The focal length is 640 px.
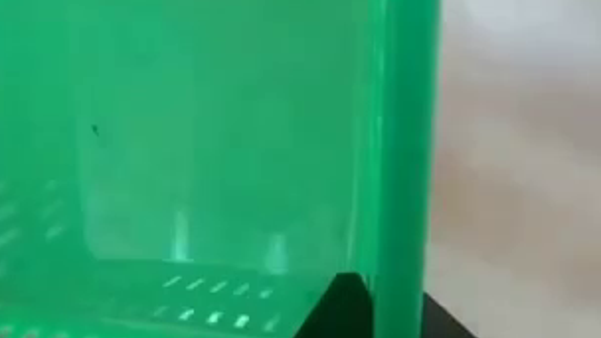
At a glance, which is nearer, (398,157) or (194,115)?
(398,157)

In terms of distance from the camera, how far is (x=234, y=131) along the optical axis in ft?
0.59

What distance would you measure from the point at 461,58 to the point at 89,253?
0.514ft

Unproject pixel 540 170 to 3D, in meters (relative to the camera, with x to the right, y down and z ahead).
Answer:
(0.091, 0.001, 0.242)

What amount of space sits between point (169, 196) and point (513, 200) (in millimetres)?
133

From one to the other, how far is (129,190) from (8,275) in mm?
52

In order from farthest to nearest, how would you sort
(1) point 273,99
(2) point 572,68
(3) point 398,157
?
(2) point 572,68 → (1) point 273,99 → (3) point 398,157

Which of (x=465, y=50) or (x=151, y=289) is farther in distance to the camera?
(x=465, y=50)

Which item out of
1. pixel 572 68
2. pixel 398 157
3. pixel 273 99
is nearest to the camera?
pixel 398 157

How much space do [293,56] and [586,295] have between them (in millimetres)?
148

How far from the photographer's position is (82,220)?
0.20m

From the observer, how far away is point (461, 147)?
9.87 inches

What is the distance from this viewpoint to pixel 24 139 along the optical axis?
19.4 centimetres

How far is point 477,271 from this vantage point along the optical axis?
0.810 feet

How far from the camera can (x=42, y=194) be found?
0.20 m

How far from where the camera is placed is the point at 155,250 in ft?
0.63

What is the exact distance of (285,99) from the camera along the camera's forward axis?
174 millimetres

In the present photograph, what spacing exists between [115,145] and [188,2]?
47mm

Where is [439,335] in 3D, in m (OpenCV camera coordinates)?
(0.017, 0.021, 0.078)

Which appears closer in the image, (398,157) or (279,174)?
(398,157)

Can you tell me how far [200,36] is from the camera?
17.7 cm

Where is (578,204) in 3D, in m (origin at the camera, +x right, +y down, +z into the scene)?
(0.104, 0.014, 0.238)

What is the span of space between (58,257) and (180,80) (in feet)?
0.23
